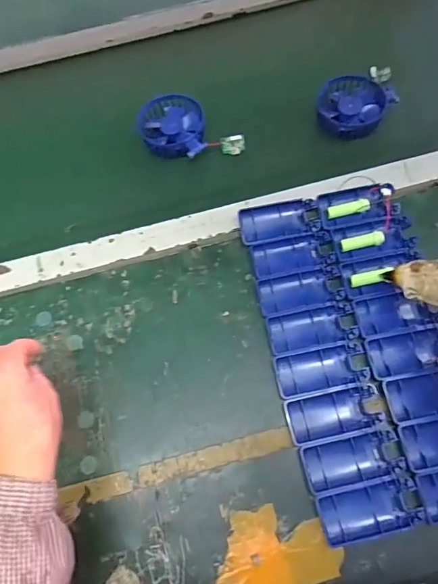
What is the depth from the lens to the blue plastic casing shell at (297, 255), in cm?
50.2
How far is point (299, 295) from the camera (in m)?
0.48
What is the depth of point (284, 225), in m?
0.51
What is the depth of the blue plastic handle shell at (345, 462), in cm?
41.9
